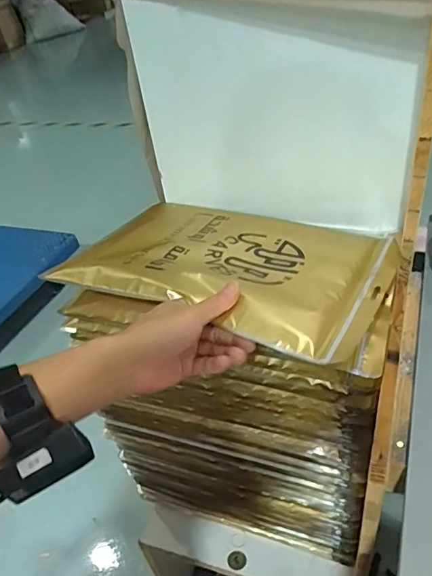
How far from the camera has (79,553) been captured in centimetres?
106.3

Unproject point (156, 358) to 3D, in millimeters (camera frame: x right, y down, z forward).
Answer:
(-51, 62, 419)

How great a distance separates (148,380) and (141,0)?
419mm

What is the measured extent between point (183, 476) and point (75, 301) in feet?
1.034

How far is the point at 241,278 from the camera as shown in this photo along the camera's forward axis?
500mm

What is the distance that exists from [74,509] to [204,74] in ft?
3.382

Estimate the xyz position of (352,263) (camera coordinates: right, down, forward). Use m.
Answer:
(0.154, -0.027, 0.530)

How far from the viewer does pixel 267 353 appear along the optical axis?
1.588 ft

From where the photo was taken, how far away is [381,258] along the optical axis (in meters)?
0.543

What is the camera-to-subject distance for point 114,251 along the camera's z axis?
562 millimetres

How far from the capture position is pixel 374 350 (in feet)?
1.503

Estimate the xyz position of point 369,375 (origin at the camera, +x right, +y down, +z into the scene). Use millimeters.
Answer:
(147, 83, 441)

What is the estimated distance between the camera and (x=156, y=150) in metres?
0.689

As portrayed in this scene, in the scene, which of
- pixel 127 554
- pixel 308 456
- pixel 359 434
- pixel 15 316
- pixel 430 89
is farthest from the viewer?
pixel 15 316

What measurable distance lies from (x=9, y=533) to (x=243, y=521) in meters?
0.686

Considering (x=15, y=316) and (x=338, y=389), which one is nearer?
(x=338, y=389)

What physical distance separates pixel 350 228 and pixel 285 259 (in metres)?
0.133

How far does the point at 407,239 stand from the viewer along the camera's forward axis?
21.75 inches

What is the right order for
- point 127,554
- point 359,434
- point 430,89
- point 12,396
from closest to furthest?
point 12,396 → point 430,89 → point 359,434 → point 127,554

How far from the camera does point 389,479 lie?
1.409ft

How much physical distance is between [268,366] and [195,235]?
20.0 centimetres

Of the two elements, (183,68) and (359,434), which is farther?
(183,68)
